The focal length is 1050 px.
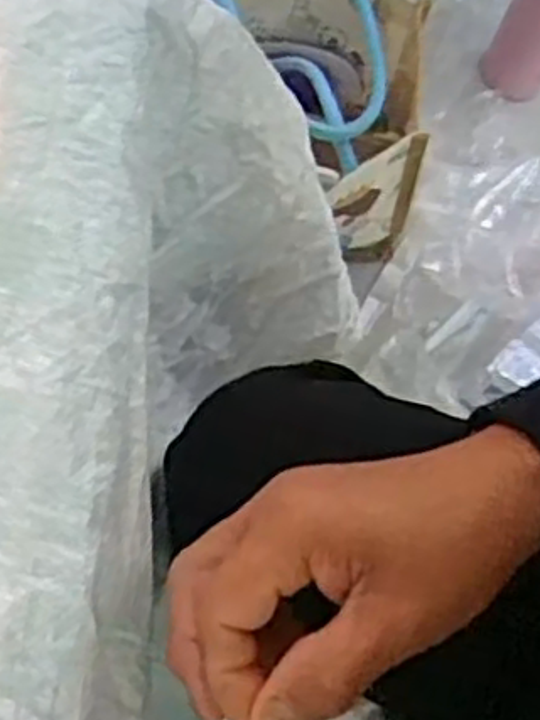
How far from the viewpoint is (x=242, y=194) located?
55.9cm

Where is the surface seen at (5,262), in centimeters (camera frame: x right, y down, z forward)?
(-9.5, -3.5, 37.0)

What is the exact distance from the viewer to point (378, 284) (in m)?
0.966

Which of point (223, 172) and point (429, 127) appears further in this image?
point (429, 127)

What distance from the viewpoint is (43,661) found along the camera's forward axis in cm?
34.2

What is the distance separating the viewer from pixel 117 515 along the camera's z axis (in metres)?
0.378

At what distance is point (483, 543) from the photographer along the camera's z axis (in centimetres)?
35.3

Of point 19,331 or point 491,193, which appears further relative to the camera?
point 491,193

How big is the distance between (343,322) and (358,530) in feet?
1.274

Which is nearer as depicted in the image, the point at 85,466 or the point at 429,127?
the point at 85,466

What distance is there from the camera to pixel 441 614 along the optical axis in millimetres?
350

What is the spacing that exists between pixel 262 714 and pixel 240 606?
0.034 metres

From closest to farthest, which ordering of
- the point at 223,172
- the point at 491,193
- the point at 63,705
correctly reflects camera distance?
the point at 63,705, the point at 223,172, the point at 491,193

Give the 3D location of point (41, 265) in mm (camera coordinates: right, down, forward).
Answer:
(-83, -34, 372)

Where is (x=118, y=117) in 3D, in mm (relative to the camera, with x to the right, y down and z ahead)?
(-59, -96, 402)

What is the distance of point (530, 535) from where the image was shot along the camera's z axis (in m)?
0.358

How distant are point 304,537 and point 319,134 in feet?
1.440

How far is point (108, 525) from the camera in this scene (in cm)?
37.0

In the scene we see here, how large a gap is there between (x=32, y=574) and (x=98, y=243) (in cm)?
12.1

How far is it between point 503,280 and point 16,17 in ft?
2.150

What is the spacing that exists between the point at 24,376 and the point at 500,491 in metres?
0.165

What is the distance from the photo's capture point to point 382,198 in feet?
2.722

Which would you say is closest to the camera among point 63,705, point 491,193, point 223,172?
point 63,705
